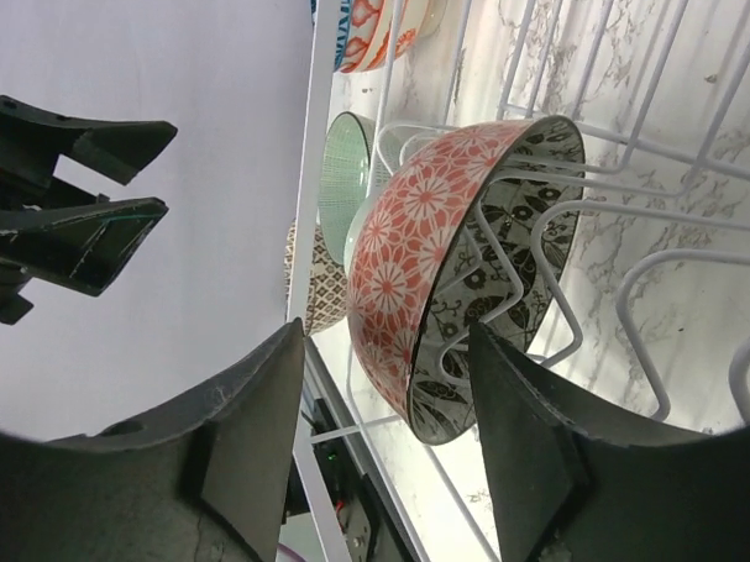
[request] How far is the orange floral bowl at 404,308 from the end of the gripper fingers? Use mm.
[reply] Roughly 32 mm.
